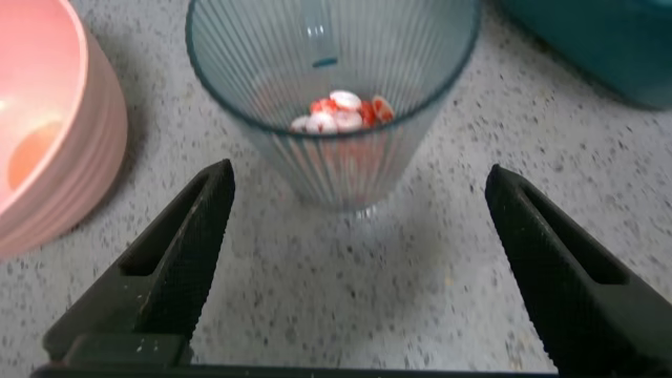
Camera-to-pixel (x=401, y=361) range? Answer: 0.162 m
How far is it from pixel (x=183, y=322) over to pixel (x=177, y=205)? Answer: 0.030 m
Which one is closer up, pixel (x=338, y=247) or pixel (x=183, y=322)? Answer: pixel (x=183, y=322)
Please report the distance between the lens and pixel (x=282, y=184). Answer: 0.194 m
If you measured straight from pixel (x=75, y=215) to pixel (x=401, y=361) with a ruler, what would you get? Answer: 0.171 m
